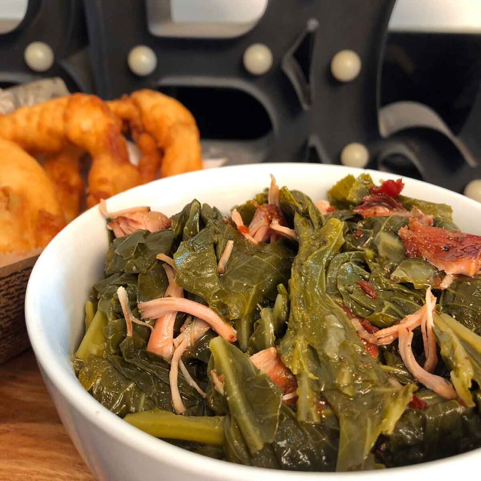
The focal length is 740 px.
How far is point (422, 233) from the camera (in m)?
0.244
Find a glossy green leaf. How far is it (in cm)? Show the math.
Pixel: (334, 353)
Edges: (295, 218), (362, 466)
Apparent size = sqrt((362 - 295)**2 + (466 - 218)**2) = 257 px
Physical size ~ 7.1 cm
Distance from the camera = focal length * physical size / apparent size = 740 * 7.1 / 257 = 20.4 cm
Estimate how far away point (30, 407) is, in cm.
25.6
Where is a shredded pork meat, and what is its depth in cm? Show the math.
Pixel: (165, 321)
Edges: (160, 355), (172, 267)
Apparent size = sqrt((172 - 160)**2 + (355 - 267)**2) = 89 px
Physical size ~ 2.6 cm
Distance from the camera = focal length * physical size / apparent size = 740 * 2.6 / 89 = 21.6 cm
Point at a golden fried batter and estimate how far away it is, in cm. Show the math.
Pixel: (160, 133)
Edges: (131, 94), (190, 170)
Apparent size = sqrt((190 - 131)**2 + (170 - 94)**2) = 96 px
Physical size ~ 4.5 cm
Distance from the camera = focal length * physical size / apparent size = 740 * 4.5 / 96 = 34.7 cm
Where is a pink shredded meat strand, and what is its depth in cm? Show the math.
Pixel: (188, 308)
Edges: (140, 303), (235, 329)
Apparent size = sqrt((235 - 140)**2 + (329 - 303)**2) = 98 px
Physical size ~ 2.9 cm
Distance from the camera = focal length * physical size / apparent size = 740 * 2.9 / 98 = 21.9 cm
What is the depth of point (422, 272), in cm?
23.2
